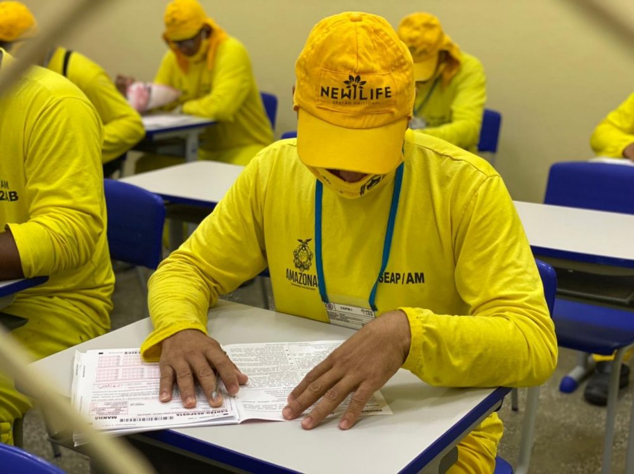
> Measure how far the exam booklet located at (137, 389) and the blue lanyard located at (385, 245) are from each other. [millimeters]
It's about 418 millimeters.
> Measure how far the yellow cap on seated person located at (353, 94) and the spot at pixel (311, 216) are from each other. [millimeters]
It's about 268 millimeters.
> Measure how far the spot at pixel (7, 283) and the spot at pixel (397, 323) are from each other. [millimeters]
It's about 727 millimeters.
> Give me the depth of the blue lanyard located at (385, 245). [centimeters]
That's 168.8 centimeters.
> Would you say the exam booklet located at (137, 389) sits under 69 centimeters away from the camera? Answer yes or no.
No
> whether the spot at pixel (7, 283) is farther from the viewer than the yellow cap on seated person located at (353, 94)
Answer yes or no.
Yes
